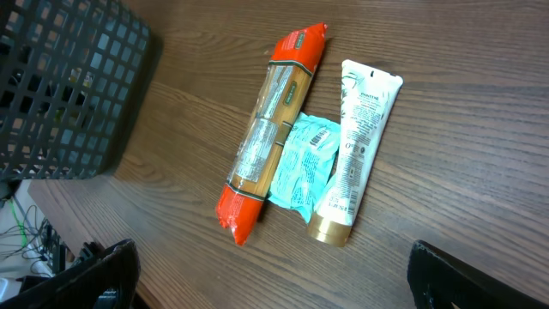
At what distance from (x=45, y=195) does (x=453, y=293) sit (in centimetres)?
94.7

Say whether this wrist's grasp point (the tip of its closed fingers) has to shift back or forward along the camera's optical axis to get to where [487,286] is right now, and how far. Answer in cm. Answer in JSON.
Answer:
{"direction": "back", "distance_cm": 3.2}

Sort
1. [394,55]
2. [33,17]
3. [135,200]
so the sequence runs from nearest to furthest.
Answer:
[394,55] → [33,17] → [135,200]

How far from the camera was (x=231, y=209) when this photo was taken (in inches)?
14.12

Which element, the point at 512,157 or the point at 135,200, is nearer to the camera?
the point at 512,157

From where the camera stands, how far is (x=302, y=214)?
1.119ft

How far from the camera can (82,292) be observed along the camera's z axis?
6.9 cm

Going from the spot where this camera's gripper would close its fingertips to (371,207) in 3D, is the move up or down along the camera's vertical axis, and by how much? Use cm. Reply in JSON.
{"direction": "down", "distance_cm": 2.8}

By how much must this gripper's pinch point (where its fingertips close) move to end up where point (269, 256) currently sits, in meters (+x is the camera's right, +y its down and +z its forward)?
(-0.003, 0.105, 0.283)

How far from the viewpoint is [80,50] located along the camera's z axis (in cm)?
46.1

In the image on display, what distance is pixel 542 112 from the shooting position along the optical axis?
0.265m

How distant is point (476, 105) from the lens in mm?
293

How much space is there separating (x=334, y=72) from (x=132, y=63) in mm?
400

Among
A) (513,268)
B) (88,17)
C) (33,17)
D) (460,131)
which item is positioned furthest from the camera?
(88,17)

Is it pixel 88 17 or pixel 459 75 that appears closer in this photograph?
pixel 459 75

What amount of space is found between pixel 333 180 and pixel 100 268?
0.257 m

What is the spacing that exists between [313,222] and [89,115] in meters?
0.451

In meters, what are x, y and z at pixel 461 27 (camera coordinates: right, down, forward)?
(0.218, -0.144, 0.316)

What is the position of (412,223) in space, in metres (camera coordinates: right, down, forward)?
(0.153, 0.076, 0.301)

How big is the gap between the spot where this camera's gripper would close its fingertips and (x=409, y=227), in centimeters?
25.9

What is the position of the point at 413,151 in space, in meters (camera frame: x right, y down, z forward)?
(0.160, -0.002, 0.315)

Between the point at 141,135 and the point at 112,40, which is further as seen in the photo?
the point at 141,135

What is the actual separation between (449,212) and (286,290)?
0.214 m

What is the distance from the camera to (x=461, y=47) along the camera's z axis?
313 mm

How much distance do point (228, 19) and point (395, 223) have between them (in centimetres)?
44.8

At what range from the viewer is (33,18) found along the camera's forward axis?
0.403m

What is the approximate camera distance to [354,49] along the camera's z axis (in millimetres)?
378
